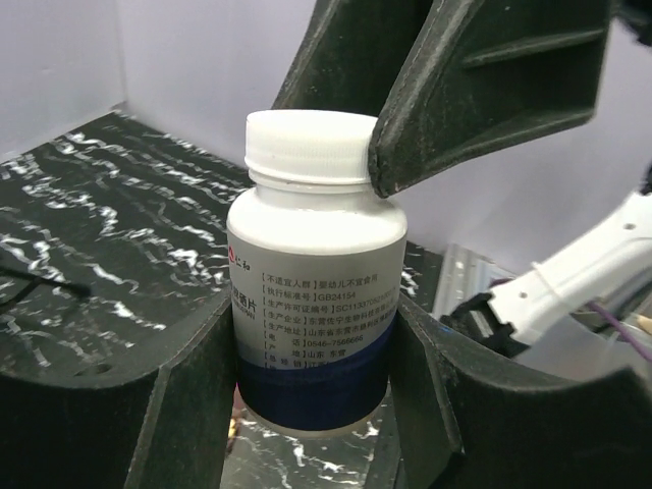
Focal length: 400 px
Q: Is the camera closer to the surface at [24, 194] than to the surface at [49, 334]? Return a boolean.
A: false
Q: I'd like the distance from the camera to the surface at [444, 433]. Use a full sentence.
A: The camera's distance to the surface at [444, 433] comes out to 3.0 in.
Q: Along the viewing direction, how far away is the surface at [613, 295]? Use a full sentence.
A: The estimated depth of the surface at [613, 295] from the camera is 27.4 in.
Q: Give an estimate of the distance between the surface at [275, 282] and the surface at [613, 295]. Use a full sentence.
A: Measured in 3D, the distance from the surface at [275, 282] to the surface at [613, 295] is 31.6 in.
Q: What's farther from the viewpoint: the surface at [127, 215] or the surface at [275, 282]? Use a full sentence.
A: Of the pair the surface at [127, 215] and the surface at [275, 282], the one farther out is the surface at [127, 215].
